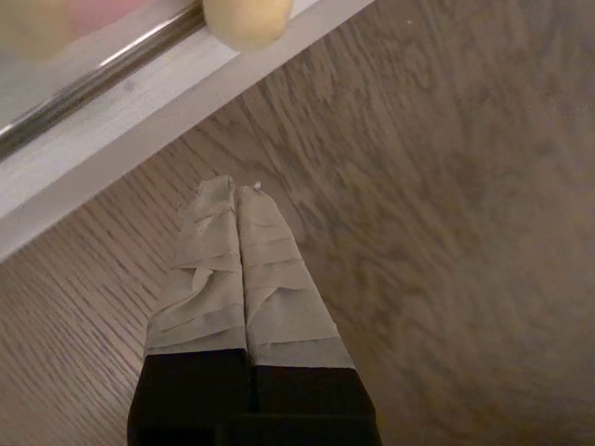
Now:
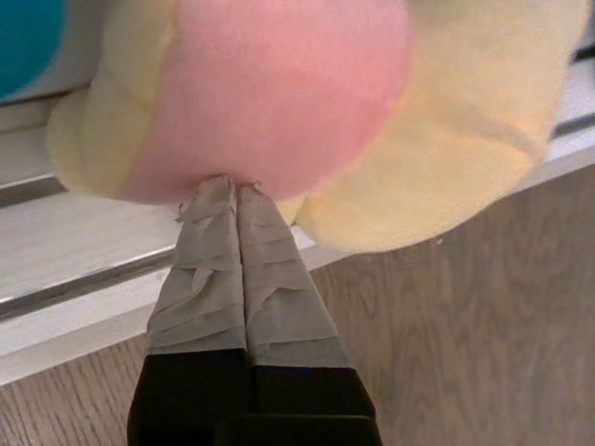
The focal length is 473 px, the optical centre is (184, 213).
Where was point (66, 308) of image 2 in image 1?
[34, 157]
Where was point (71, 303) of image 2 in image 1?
[38, 151]
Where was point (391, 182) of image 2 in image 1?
out of view
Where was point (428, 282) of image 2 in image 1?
[493, 31]
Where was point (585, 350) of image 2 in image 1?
out of view
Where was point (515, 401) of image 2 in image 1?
out of view
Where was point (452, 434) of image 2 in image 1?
[554, 200]
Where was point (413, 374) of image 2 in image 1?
[494, 146]
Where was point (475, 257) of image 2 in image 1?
out of view
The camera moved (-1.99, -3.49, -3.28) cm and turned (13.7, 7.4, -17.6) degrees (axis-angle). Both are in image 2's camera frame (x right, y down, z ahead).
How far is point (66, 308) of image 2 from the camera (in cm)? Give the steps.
In image 1: (34, 157)
Lens distortion: small
With the camera's turn undone = (34, 157) rotated by (-13.7, -7.4, 17.6) degrees = (-26, 215)
Disparity in y = 215 - 308 = -93 px
Pixels from centre = 215 - 213 = 2 px
Depth = (focal length × move down - pixels from centre × move ahead) / disparity = (473 × (-3.49) - 2 × (-3.28)) / (-93) = (-1650.77 - (-6.56)) / (-93) = -1644.21 / (-93) = 17.7 cm
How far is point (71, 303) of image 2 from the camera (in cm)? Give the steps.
In image 1: (38, 151)
Lens distortion: small
With the camera's turn undone = (38, 151) rotated by (-13.7, -7.4, 17.6) degrees = (-19, 210)
Disparity in y = 210 - 303 = -93 px
Pixels from centre = 210 - 213 = -3 px
Depth = (focal length × move down - pixels from centre × move ahead) / disparity = (473 × (-3.49) - (-3) × (-3.28)) / (-93) = (-1650.77 - 9.84) / (-93) = -1660.61 / (-93) = 17.9 cm
